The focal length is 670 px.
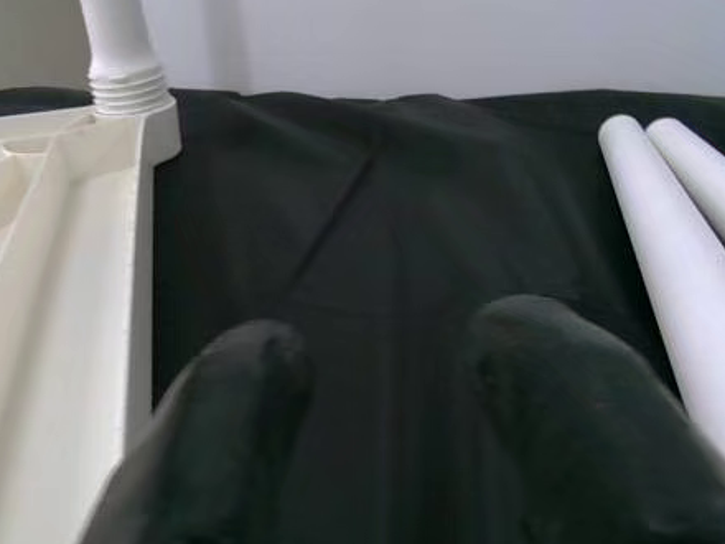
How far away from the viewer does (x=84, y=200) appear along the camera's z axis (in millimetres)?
332

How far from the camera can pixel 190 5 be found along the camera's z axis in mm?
502

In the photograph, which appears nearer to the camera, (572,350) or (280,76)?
(572,350)

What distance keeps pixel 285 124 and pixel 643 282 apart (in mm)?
267

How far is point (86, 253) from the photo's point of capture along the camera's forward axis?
28.1 cm

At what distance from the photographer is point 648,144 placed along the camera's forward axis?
1.075 ft

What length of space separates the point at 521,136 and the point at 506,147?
2.5 cm

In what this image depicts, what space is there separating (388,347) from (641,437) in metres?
0.159

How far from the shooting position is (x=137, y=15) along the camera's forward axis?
391mm

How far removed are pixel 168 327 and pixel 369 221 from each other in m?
0.115

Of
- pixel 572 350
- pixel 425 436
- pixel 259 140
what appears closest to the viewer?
pixel 572 350

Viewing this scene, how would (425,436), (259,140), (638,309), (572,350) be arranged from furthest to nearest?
(259,140) > (638,309) > (425,436) > (572,350)

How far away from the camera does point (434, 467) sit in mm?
172

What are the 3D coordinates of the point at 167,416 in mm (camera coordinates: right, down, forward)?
(-21, 15, 70)

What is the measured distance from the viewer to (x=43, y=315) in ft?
0.800

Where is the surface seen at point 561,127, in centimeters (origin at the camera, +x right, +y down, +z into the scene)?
(12.6, -9.2, 42.9)

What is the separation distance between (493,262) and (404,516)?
139 millimetres

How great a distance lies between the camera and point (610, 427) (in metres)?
0.066

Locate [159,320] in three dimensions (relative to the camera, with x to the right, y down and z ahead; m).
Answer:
(-0.076, 0.018, 0.244)

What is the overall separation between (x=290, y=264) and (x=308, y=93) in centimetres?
27.1

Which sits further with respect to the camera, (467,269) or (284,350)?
(467,269)

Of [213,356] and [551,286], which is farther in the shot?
[551,286]

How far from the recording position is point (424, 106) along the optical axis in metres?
0.471
